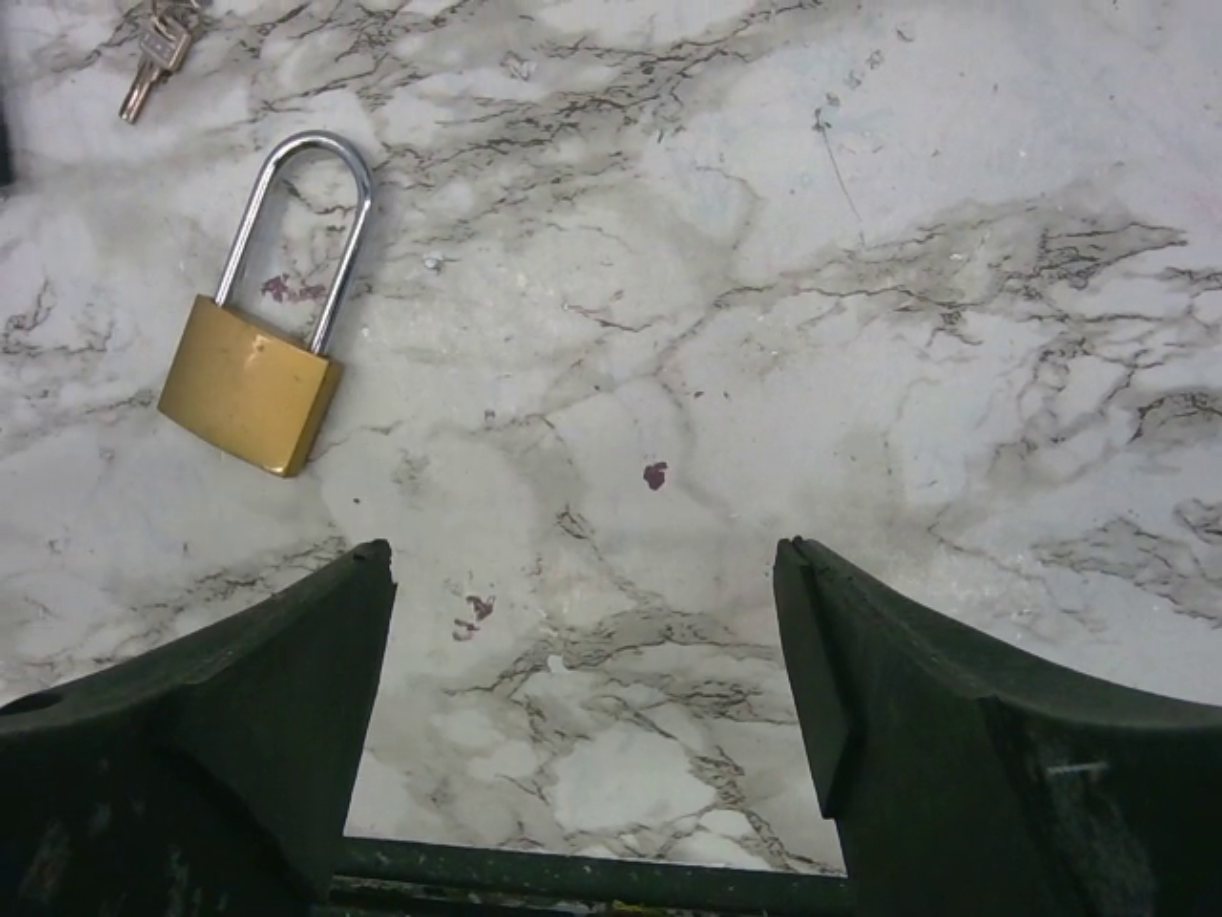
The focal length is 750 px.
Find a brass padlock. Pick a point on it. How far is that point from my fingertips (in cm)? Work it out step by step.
Where the fingertips would meet: pixel (587, 562), depth: about 14.9 cm
Brass padlock: pixel (249, 390), depth: about 25.5 cm
Forward = object depth - fingertip depth = 25.5 - 14.9 = 10.6 cm
Right of the fingertips: about -12.0 cm
Down from the fingertips: about -4.5 cm
Distance = sqrt(forward^2 + right^2 + down^2) = sqrt(10.6^2 + (-12.0)^2 + (-4.5)^2) = 16.6 cm
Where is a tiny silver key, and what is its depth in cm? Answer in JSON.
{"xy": [167, 37], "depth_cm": 26.2}
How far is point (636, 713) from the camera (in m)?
0.26
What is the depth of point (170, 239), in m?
0.27
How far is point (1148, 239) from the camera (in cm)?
21.7
